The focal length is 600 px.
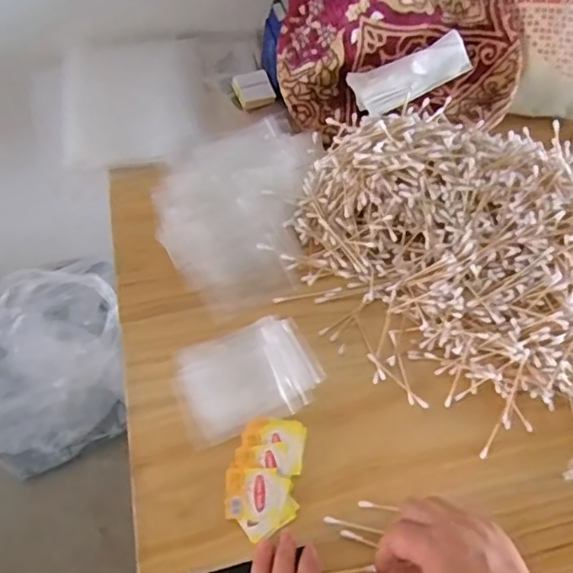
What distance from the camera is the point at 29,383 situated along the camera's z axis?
935mm

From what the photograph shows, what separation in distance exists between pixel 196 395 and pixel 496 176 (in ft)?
1.17

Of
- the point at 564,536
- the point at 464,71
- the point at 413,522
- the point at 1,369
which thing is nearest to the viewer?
the point at 413,522

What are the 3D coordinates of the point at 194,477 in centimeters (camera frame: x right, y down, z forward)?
(-7.8, 16.3, 51.5)

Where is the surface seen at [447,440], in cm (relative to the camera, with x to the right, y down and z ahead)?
(14.6, 13.9, 54.6)

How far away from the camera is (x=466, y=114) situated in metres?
0.71

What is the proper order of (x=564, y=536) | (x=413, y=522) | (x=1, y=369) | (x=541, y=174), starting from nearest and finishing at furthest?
(x=413, y=522), (x=564, y=536), (x=541, y=174), (x=1, y=369)

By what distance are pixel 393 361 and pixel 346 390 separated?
53 millimetres

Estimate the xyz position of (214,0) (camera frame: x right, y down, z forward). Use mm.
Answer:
(-93, -370, 782)

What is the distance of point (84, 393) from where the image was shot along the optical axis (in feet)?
3.08

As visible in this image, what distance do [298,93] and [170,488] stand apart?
439mm

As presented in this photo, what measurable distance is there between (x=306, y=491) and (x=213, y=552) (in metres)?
0.10

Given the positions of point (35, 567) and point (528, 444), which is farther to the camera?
point (35, 567)

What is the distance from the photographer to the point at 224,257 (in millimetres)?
619

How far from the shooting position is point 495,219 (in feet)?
1.97

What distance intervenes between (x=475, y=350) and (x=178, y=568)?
316mm

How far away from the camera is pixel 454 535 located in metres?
0.42

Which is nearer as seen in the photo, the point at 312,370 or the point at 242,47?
the point at 312,370

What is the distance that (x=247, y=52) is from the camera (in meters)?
0.78

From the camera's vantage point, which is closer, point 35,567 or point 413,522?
point 413,522

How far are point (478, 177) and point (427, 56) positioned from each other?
0.18 m

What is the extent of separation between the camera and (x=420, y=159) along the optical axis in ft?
1.98

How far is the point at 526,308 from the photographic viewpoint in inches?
22.33
